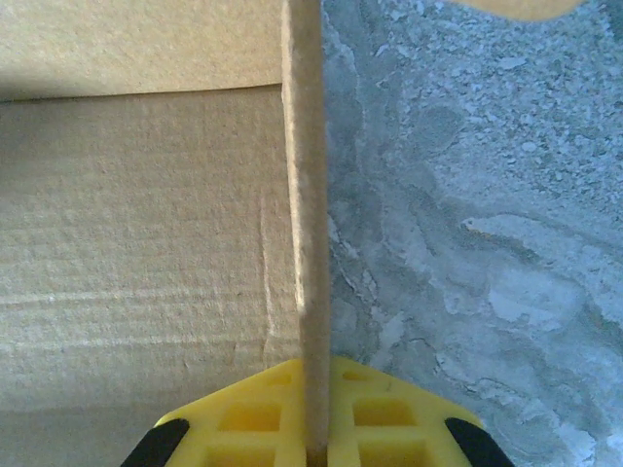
point-to-point distance the thin cardboard wall at (x=307, y=195)–the box panel at (x=146, y=243) ... 5.4 centimeters
the box panel at (x=146, y=243) range from camera ... 8.9 centimeters
the thin cardboard wall at (x=307, y=195) observed depth ... 5.2 centimeters
pixel (x=2, y=212) depth from viewpoint ... 8.8 centimeters
estimated 3D distance, pixel (x=562, y=119) to pixel (x=568, y=442) ... 8.6 centimeters
pixel (x=117, y=73) distance from pixel (x=2, y=212) ... 4.3 centimeters
